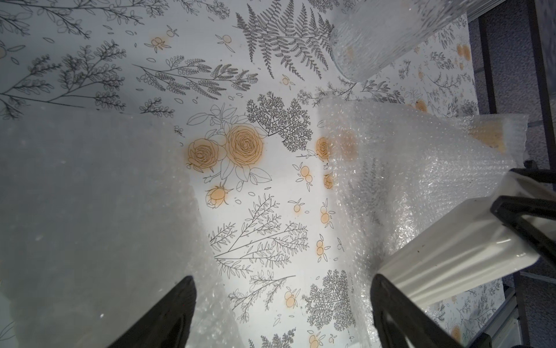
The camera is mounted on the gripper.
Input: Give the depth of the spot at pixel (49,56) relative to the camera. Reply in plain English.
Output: The z-distance from the camera to the spot at pixel (49,56) is 0.138 meters.
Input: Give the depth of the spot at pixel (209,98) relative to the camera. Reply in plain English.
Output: The z-distance from the camera to the spot at pixel (209,98) is 0.188 meters.
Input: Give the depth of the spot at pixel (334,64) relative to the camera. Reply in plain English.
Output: The z-distance from the camera to the spot at pixel (334,64) is 0.271 meters.
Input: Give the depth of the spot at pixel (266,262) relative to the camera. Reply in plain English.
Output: The z-distance from the camera to the spot at pixel (266,262) is 0.202 meters.
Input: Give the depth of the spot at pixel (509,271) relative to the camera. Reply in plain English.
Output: The z-distance from the camera to the spot at pixel (509,271) is 0.159 meters.
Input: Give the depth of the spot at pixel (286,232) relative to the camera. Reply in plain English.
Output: The z-distance from the camera to the spot at pixel (286,232) is 0.216 meters.
